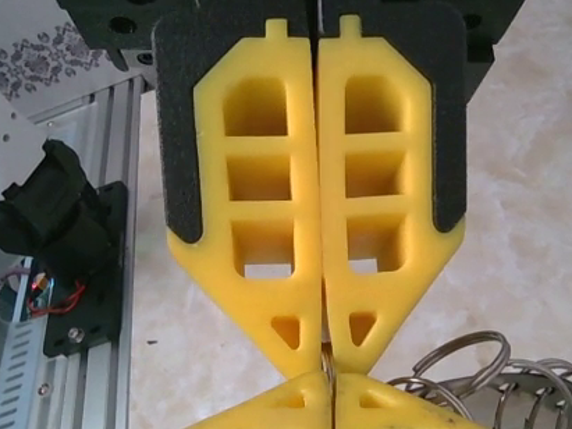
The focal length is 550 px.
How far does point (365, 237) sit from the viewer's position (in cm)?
10.5

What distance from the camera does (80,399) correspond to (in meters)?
0.470

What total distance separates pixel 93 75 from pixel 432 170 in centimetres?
75.2

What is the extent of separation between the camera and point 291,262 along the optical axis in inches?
4.47

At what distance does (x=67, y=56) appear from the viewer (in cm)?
74.0

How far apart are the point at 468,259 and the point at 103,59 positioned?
56.4 centimetres

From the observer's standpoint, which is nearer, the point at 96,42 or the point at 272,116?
the point at 272,116

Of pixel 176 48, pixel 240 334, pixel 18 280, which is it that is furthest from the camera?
pixel 18 280

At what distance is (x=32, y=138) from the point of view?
0.449 metres

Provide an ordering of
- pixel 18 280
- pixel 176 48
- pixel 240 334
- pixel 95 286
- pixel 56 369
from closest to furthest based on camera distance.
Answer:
pixel 176 48
pixel 240 334
pixel 56 369
pixel 95 286
pixel 18 280

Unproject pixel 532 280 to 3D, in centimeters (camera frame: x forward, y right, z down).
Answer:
(39.6, 18.4, 4.9)

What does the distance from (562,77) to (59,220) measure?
486 millimetres

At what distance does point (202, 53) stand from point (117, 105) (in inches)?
27.49

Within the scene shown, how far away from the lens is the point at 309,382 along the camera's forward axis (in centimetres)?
8.6

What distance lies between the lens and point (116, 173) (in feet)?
2.136

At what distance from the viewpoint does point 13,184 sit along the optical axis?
0.441 meters

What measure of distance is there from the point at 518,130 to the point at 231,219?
46.2 centimetres

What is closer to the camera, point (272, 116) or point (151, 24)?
point (272, 116)

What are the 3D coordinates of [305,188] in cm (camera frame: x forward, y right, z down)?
(9.3, 0.3, -0.4)

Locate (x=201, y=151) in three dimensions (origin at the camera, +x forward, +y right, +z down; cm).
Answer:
(9.2, -1.4, -1.1)

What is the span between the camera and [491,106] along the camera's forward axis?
0.519m

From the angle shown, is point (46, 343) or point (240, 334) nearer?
point (240, 334)

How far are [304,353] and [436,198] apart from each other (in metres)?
0.036
